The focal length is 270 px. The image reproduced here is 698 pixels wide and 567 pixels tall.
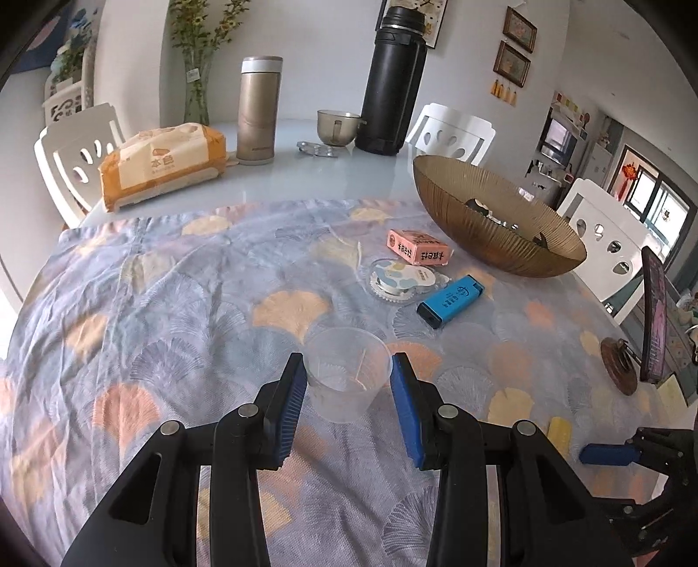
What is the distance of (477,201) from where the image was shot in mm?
344

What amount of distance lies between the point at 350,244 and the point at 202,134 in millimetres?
285

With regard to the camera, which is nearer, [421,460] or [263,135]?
[421,460]

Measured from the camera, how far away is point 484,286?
0.854ft

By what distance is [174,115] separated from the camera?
1.909 ft

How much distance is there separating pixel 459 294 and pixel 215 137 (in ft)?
1.227

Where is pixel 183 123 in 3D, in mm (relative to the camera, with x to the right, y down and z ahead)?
(-536, -553, 633)

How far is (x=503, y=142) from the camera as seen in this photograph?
44.82 inches

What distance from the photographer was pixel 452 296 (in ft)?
0.725

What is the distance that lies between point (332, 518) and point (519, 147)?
1793 millimetres

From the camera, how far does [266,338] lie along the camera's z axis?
0.571 ft

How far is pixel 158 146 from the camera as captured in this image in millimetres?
263

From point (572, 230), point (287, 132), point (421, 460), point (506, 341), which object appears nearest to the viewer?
point (421, 460)

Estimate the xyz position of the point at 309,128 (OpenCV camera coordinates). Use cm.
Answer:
(-11.1, -49.9, 70.7)

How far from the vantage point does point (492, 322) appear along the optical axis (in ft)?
0.731

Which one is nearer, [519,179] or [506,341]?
[506,341]

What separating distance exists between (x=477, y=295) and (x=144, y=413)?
0.922ft
